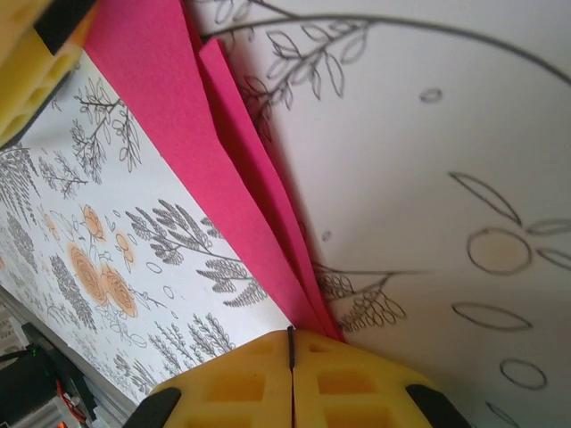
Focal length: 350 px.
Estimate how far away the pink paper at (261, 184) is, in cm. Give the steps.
Real size: about 7.0 cm
Opposite edges: (201, 49), (327, 333)
Size in pixels = sqrt((327 - 201)^2 + (333 - 49)^2) = 311 px
Depth = focal length * real size / size in pixels = 350 * 7.0 / 311 = 7.9 cm
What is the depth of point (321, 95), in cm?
6.2
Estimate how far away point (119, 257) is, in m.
0.157
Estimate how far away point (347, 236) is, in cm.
7.0
